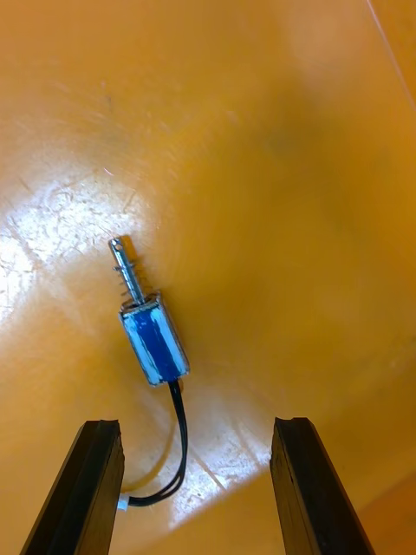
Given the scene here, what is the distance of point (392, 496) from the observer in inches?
6.39

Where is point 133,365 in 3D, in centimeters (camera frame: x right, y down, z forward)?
(-2.6, 3.8, 13.5)

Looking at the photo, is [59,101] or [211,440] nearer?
[59,101]

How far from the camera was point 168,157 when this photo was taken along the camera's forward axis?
0.122 metres

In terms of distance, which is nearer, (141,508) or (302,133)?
(302,133)

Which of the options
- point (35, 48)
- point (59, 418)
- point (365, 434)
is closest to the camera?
point (35, 48)

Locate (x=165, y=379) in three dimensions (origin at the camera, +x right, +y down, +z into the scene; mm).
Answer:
(-13, 41, 127)

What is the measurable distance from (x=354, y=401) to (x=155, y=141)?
5.45 inches

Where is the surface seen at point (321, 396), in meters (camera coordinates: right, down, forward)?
(0.053, 0.056, 0.149)

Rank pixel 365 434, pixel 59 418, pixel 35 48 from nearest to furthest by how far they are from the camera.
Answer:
pixel 35 48 < pixel 59 418 < pixel 365 434

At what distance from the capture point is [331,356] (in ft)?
0.478

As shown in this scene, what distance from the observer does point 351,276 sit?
0.459 ft

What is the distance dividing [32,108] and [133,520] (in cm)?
17.1

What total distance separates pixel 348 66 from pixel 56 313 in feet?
0.466

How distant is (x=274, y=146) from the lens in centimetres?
12.6

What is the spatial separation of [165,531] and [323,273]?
0.134m

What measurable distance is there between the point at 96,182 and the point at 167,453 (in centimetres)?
11.4

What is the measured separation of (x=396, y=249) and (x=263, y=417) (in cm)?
9.1

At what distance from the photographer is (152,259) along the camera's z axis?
0.420 feet

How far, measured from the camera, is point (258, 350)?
0.141 meters

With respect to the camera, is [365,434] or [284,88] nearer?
[284,88]

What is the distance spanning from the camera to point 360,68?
4.92 inches

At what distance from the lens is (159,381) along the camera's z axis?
0.127 metres
